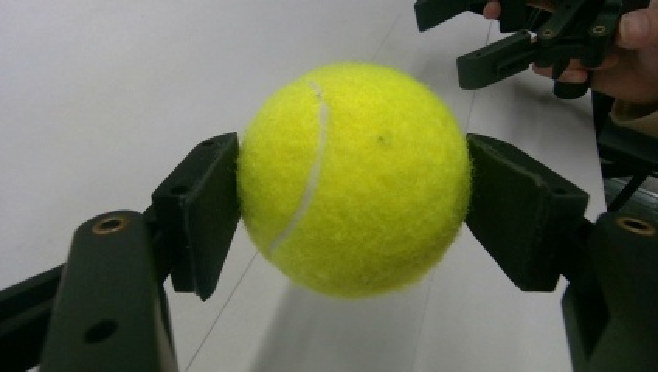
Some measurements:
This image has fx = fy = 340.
Q1. what depth is pixel (399, 278) at
Give it in inches.
A1. 2.9 in or so.

Q2. Checking: how far is pixel (73, 172) from my camera right now? Give it in inches.
A2. About 7.4 in.

Q3. Give me the range from the camera to pixel (169, 213). Give it in inches.
A3. I'd estimate 2.8 in.

Q4. what depth is pixel (337, 75) at
Give it in inches.
A4. Estimated at 2.9 in.

